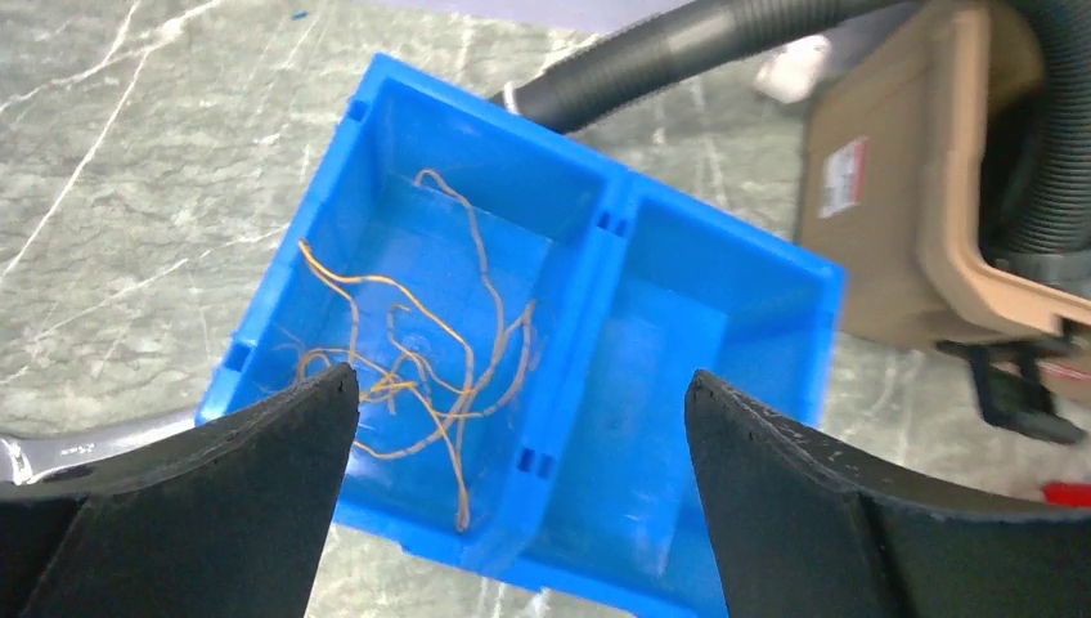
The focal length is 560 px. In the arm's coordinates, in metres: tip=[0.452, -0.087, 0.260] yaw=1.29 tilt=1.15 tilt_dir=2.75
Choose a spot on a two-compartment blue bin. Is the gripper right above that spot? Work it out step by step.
Two-compartment blue bin: pixel (672, 292)
Spot straight below the gripper: (448, 423)
Offset right in the image ≈ 0.166 m
Offset up in the image ≈ 0.103 m
Image right, in the arm's axes = (cos(yaw), sin(yaw)) = (cos(1.29), sin(1.29)) = (0.277, 0.961)
Image up, in the arm's axes = (-sin(yaw), cos(yaw)) = (-0.961, 0.277)
Move = offset right · image right + offset up · image up = 0.166 · (0.277, 0.961) + 0.103 · (-0.961, 0.277) = (-0.053, 0.188) m
Target = tip + move = (0.452, -0.087) + (-0.053, 0.188) = (0.399, 0.101) m
Length of the move = √((-0.053)² + 0.188²) = 0.195 m
Lined up (within 0.02 m)? 0.195 ≥ 0.02, so no
